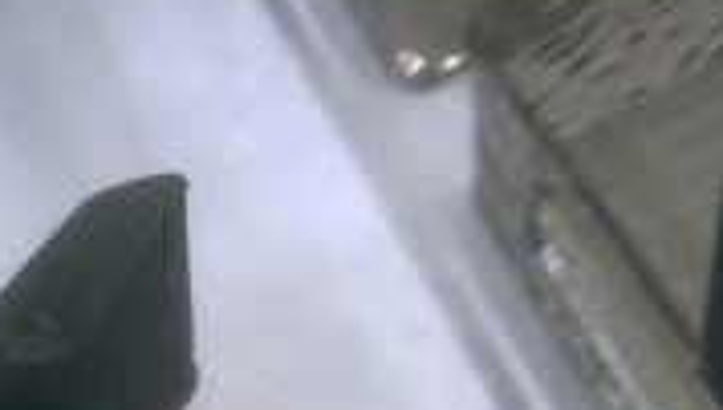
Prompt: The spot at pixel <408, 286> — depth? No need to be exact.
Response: 24 cm.

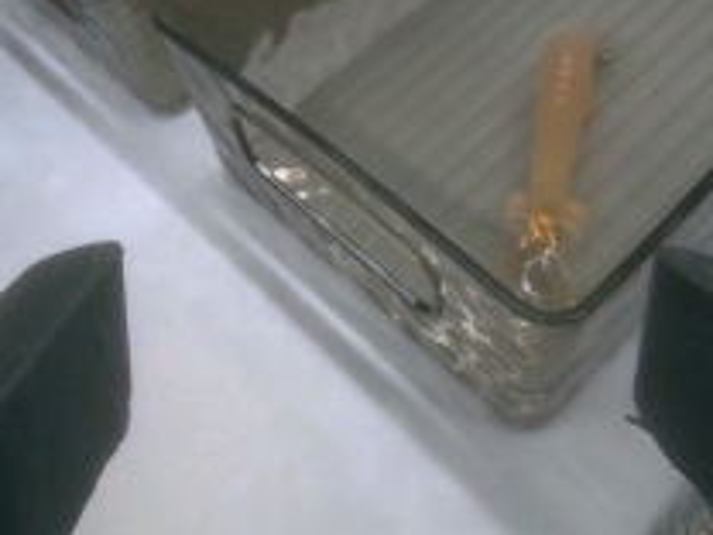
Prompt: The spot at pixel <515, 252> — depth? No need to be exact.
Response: 25 cm.

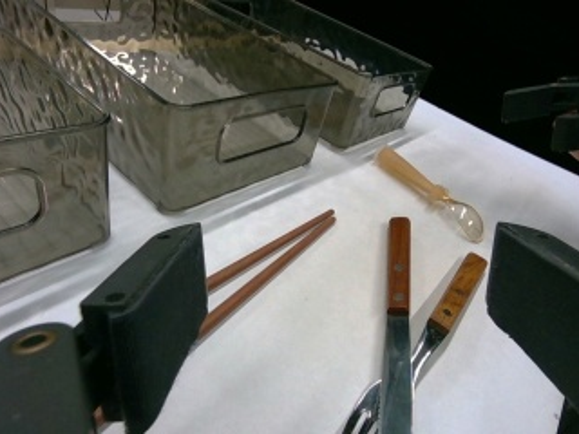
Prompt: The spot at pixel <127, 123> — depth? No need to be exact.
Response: 24 cm.

